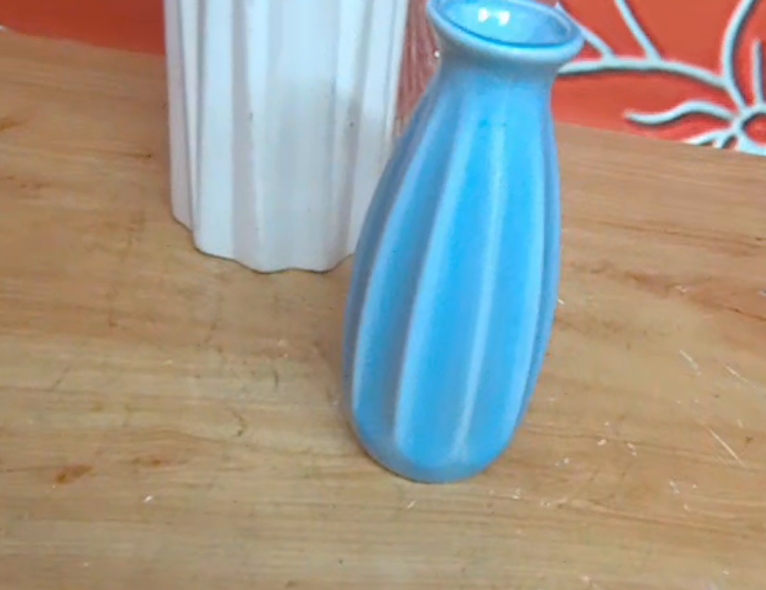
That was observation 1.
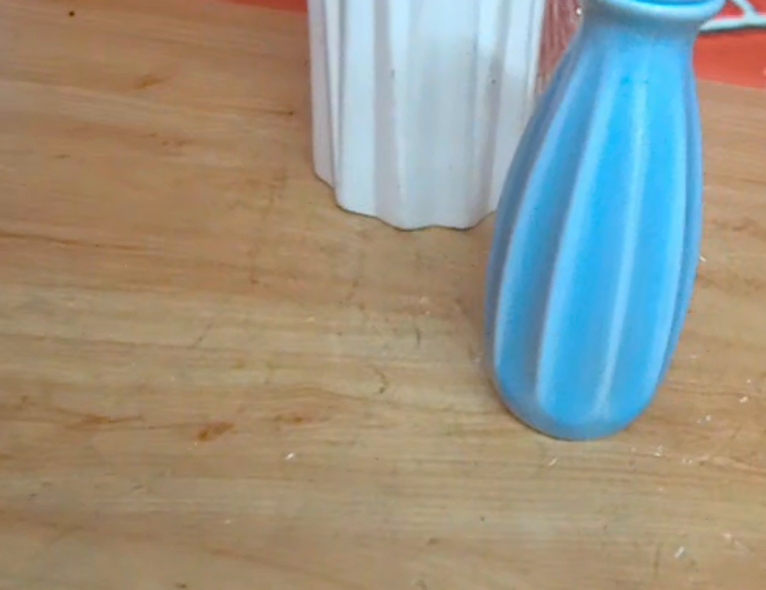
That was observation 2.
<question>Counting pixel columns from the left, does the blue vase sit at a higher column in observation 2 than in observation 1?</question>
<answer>yes</answer>
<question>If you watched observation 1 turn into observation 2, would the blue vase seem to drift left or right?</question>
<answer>right</answer>
